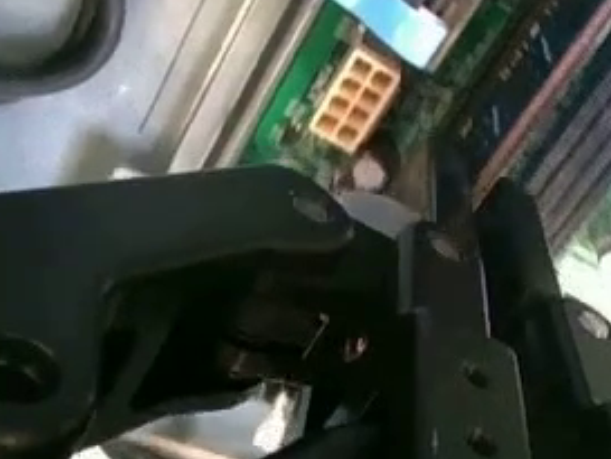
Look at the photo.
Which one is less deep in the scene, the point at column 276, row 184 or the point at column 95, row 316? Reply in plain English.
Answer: The point at column 95, row 316 sits closer.
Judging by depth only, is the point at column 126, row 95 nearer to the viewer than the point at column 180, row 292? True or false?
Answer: false
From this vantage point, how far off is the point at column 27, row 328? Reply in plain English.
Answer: The depth is 7.6 cm.
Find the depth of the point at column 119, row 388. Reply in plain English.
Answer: Somewhere near 9.4 cm.
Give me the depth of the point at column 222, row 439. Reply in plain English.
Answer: Looks like 24.1 cm.
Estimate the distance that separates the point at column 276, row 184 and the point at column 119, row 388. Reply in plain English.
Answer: I get 3.3 cm.
